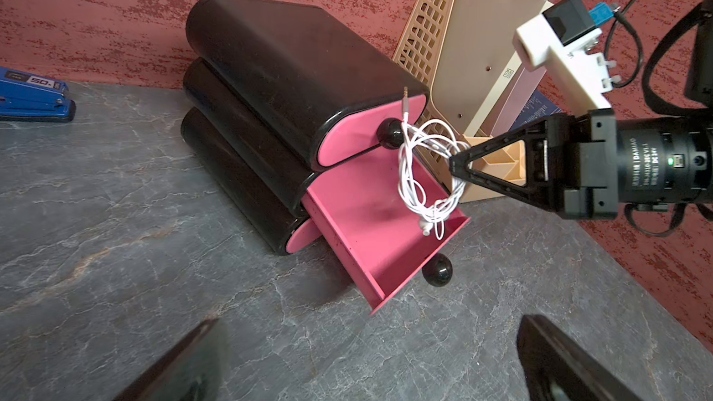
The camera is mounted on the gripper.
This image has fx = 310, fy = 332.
How far apart sideways are the gripper tips and the round black knob at pixel (438,267), and in what direction in cm? A rough figure will do. Right: 6 cm
Is the round black knob at pixel (438,267) still farther away than 30 cm along the line the tool tip is pointing? True or false? False
